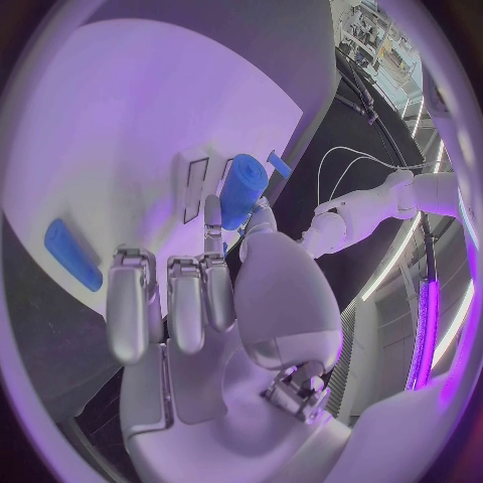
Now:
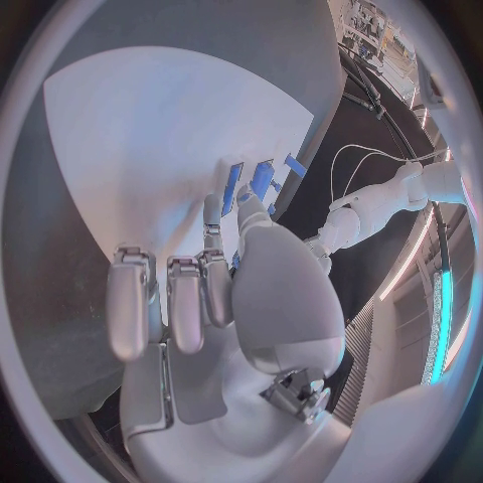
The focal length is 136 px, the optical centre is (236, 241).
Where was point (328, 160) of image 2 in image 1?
[315, 161]
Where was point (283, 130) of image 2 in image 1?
[266, 122]
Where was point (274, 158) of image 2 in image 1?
[253, 154]
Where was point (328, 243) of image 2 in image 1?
[312, 247]
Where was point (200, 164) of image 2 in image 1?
[148, 160]
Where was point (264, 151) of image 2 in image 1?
[242, 145]
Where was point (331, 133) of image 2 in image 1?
[320, 135]
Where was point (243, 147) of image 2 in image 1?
[210, 138]
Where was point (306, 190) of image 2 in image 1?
[291, 191]
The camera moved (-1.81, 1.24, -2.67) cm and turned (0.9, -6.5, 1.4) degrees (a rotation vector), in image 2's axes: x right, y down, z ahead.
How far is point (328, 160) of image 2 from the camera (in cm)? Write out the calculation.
In image 1: (315, 161)
Lens distortion: too large to triangulate
Estimated depth ≈ 55.9 cm
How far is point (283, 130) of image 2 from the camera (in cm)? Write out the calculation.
In image 1: (266, 122)
Lens distortion: too large to triangulate
Estimated depth ≈ 16.8 cm
